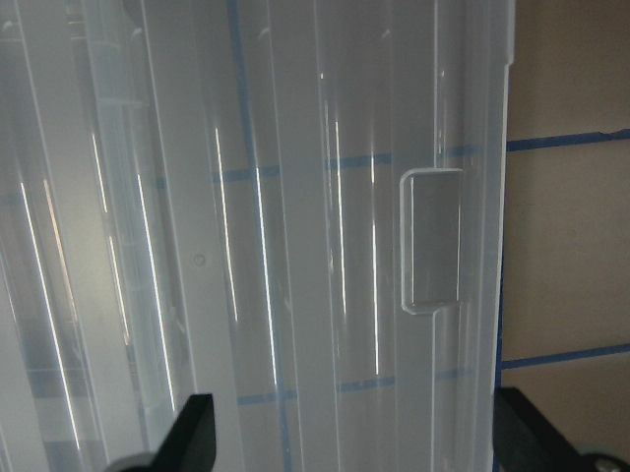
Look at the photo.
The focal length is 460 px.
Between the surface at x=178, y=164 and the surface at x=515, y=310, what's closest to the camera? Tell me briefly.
Should be the surface at x=178, y=164.
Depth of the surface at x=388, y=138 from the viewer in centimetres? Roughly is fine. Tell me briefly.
Approximately 43 cm.
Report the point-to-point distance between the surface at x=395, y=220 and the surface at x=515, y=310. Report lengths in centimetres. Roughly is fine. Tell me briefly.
Around 17 cm, point to point.
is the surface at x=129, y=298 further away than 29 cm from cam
yes
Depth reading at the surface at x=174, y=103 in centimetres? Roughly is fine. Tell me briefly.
Roughly 41 cm.
